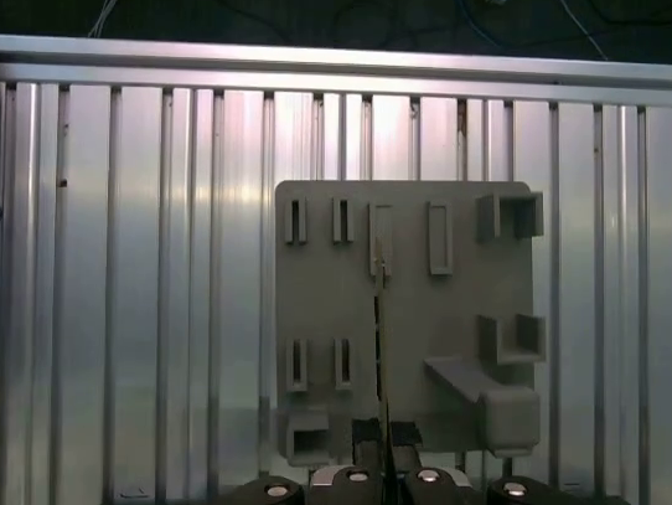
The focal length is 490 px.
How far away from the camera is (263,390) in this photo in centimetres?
38.8

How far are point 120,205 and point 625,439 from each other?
45.5 centimetres

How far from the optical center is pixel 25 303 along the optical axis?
381 mm

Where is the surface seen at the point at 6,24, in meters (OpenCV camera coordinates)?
(-0.790, -0.548, 1.195)

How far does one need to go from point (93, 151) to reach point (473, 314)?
1.070 feet

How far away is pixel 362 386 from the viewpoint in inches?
15.06

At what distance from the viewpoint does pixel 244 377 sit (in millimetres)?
388

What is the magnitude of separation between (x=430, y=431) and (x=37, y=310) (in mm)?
320

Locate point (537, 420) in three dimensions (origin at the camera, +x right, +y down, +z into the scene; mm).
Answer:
(106, 88, 252)

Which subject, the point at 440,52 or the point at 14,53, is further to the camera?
the point at 440,52

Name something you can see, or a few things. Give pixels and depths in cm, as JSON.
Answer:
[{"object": "slatted metal table", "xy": [143, 261], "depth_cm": 38.7}, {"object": "holder tray", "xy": [454, 321], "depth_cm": 39.0}]

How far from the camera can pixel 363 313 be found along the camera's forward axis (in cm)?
38.6

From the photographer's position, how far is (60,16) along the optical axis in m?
1.199

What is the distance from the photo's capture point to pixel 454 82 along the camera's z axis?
1.326ft

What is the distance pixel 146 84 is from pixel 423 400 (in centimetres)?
33.3

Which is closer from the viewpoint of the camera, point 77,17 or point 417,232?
point 417,232

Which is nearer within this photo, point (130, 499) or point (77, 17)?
point (130, 499)

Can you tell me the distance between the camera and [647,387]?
404 mm
